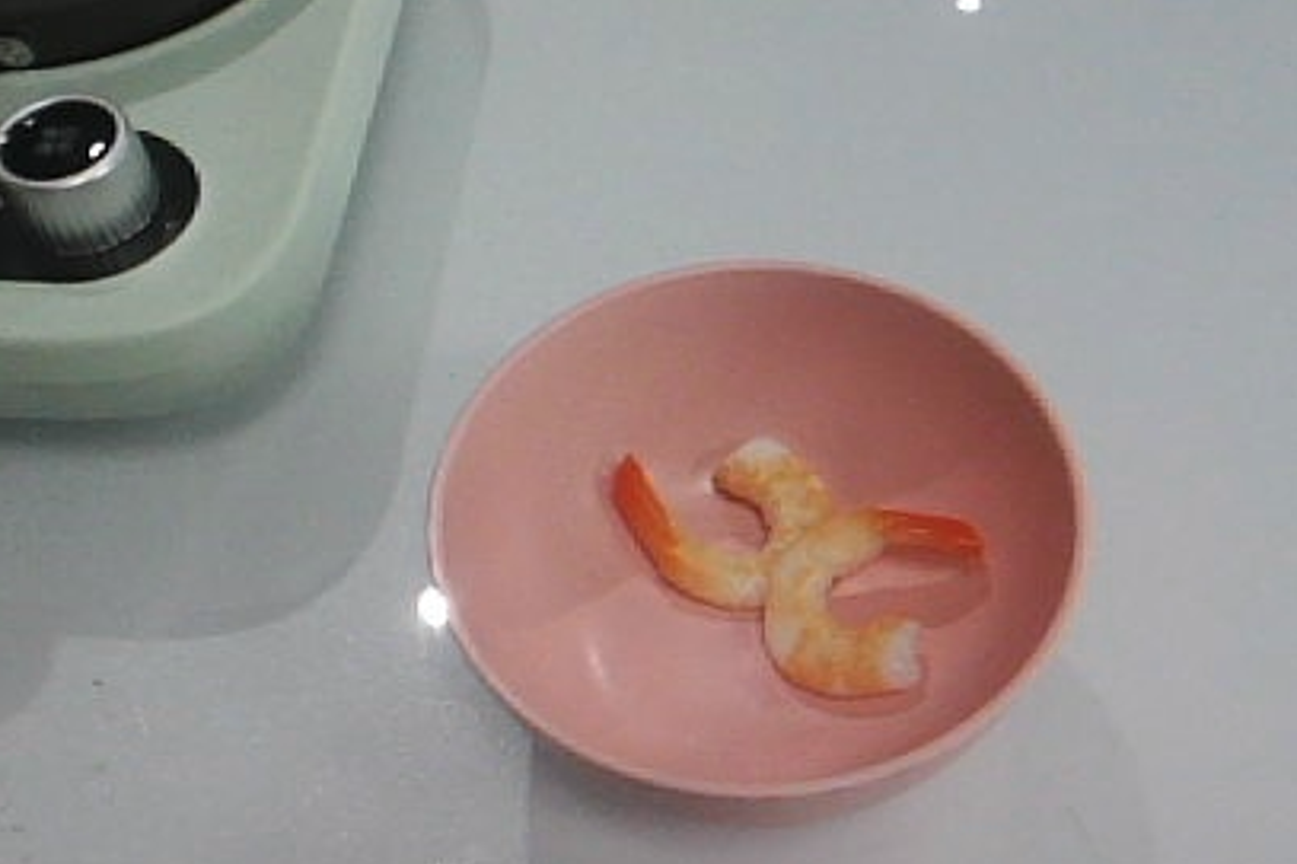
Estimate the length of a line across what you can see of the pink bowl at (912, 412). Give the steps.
Actual size ≈ 13.1 cm
Edge pixels: (431, 530), (1081, 530)
Size in pixels = 1081 - 431 = 650 px
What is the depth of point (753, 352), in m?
0.366
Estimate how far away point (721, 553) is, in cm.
36.4
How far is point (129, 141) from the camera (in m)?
0.358
